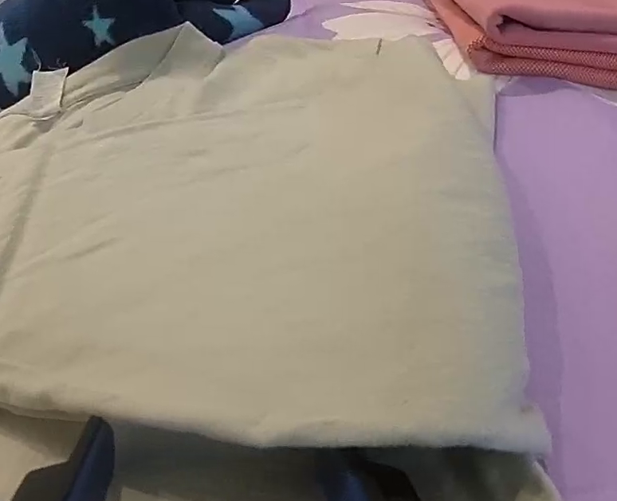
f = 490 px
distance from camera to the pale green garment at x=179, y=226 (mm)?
165 millimetres or so.

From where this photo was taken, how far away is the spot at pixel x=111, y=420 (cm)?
About 11.2 centimetres.

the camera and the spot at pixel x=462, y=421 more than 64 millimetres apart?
yes

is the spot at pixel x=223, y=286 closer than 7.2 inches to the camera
yes

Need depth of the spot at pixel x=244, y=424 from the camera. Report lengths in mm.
The camera is 104 millimetres from the spot at pixel x=244, y=424.

